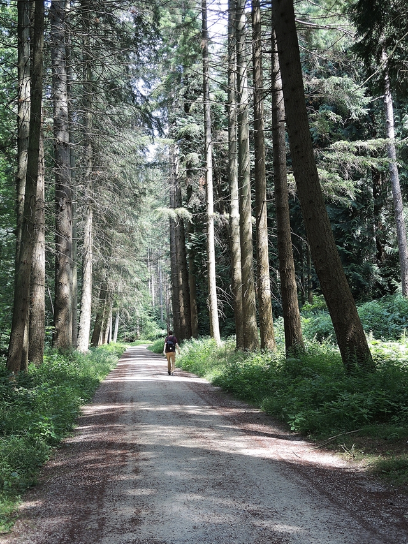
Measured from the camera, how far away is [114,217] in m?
21.2

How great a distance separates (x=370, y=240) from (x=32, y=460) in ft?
66.6

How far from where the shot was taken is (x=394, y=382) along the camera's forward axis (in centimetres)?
687

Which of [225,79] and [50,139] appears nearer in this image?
[50,139]

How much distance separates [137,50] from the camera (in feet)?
39.6

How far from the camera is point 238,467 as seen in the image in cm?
502

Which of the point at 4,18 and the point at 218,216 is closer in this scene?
the point at 4,18

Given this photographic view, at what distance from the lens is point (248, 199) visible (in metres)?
14.8

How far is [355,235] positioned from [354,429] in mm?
17388

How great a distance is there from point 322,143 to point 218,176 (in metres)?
5.71

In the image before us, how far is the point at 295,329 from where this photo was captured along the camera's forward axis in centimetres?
1087

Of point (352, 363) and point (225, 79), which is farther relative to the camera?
point (225, 79)

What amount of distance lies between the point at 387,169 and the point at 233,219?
991 centimetres

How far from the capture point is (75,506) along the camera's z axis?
13.4ft

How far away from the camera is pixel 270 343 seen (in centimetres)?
1326

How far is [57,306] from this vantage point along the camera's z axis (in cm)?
1476

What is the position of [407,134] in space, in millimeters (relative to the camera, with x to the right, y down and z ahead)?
(9734, -6550, 20391)

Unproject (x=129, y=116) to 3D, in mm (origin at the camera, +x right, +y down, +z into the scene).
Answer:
(-2699, -5654, 15508)

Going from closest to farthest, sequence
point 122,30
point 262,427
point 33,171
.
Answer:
point 262,427
point 33,171
point 122,30

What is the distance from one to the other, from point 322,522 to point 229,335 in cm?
2214

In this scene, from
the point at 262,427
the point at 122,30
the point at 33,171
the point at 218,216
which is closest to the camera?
the point at 262,427

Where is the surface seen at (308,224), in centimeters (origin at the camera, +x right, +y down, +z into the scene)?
(197, -89, 802)

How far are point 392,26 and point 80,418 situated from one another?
389 inches
